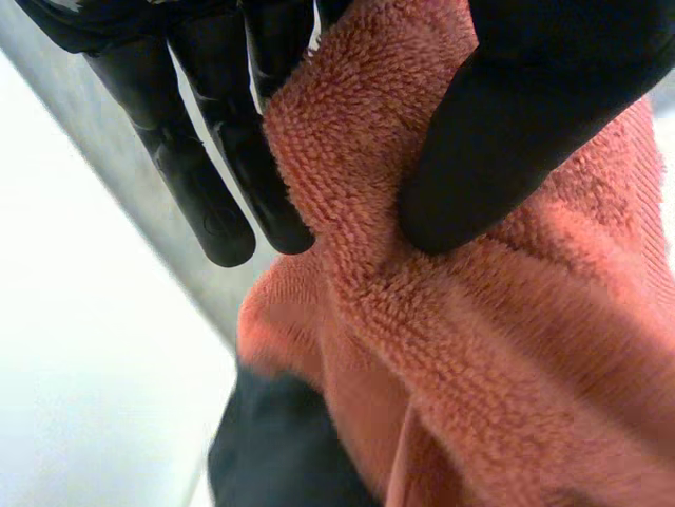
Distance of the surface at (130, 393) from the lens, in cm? 46.6 cm
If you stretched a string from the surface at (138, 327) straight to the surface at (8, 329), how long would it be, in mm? 126 mm
